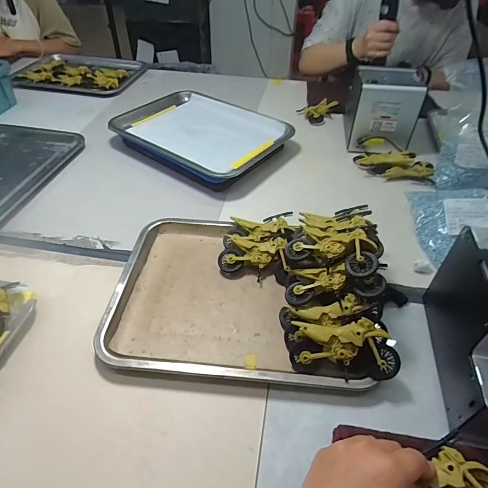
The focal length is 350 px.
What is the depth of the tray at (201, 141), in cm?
78.0
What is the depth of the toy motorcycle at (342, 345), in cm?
40.2
